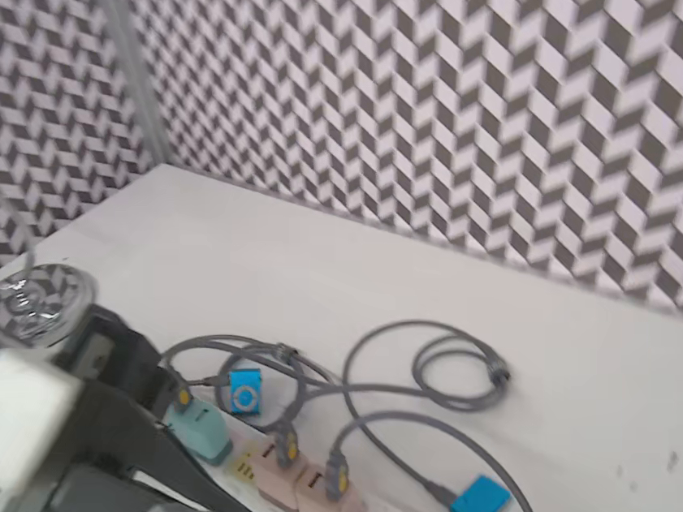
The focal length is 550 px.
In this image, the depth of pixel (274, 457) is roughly 38.0 centimetres.
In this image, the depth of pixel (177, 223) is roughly 77.4 centimetres.
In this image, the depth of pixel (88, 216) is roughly 80.1 centimetres.
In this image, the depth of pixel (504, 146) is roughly 58.0 centimetres.
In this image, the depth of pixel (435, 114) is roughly 60.6 centimetres.
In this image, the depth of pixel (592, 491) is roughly 42.4 centimetres.
